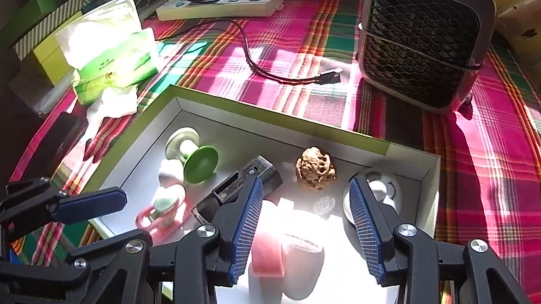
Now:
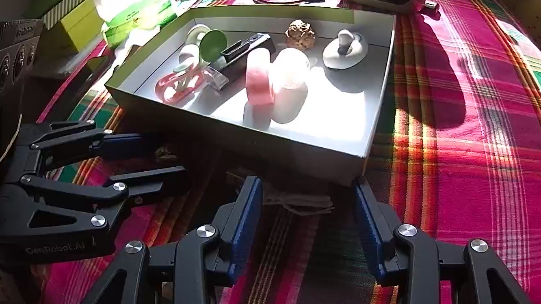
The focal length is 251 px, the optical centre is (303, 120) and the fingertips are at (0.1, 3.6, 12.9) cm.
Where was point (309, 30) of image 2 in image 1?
[329, 170]
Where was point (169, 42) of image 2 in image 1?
[148, 131]
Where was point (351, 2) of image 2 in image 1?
[374, 88]
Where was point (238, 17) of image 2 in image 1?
[234, 114]
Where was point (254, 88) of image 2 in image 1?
[262, 268]
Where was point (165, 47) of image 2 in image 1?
[143, 139]
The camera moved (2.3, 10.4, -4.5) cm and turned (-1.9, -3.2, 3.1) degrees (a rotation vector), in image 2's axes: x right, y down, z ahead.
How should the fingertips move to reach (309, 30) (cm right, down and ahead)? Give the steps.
Match in image 1: (329, 170)
Lens distortion: small
With the camera's turn undone = (329, 170) rotated by (1.9, 3.2, -3.1) degrees = (346, 160)
Disparity in y = 160 - 30 = 130 px
Pixels from centre = 160 - 120 = 40 px
Depth = (focal length · move down - pixels from centre · move ahead) / disparity = (251 · 10.4 - 40 · (-4.5)) / 130 = (2610.4 - (-180)) / 130 = 2790.4 / 130 = 21.5 cm
Right of the camera ≈ 0.5 cm
Down from the camera ≈ -8.0 cm
Offset = (right, down, depth) - fingertips = (0.5, -8.0, 21.5) - (0.1, 3.6, 12.9) = (0.4, -11.6, 8.6) cm
Is that point where the fingertips would close? no
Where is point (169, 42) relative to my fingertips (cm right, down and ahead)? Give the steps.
Match in image 1: (148, 131)
Lens distortion: too large to triangulate
Depth by eye ≈ 25.2 cm
Right of the camera ≈ -15.6 cm
Down from the camera ≈ -9.1 cm
Offset = (right, down, depth) - fingertips = (-15.6, -9.1, 25.2) - (0.1, 3.6, 12.9) = (-15.7, -12.7, 12.3) cm
Is that point where the fingertips would close? no
